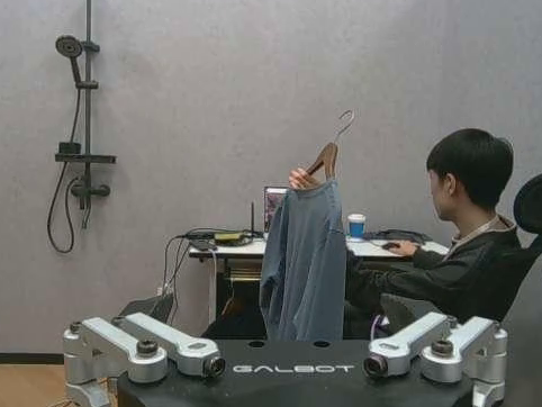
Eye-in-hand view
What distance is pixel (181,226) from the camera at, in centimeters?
~228.0 cm
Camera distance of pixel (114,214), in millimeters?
~2248 mm
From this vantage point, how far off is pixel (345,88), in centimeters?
~227.3 cm
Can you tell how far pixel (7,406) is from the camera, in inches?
~75.0 in
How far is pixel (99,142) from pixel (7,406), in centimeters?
~128.8 cm
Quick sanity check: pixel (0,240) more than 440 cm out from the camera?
No
